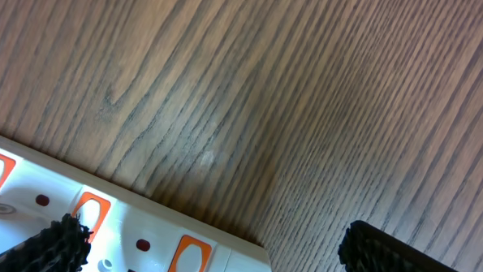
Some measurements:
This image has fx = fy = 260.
Operator: Which direction and how far sideways to align the fingertips with the orange-rimmed switch seen at [193, 251], in inches? Number only. Use signs: + is left.
Robot: +0.5
Operator: What's the range from the camera to the orange-rimmed switch seen at [193, 251], in inches? Number only.
Robot: 5.0
Operator: Up or down, in the image from the gripper's camera, to point the fingers at the orange-rimmed switch seen at [193, 251]?
Robot: down
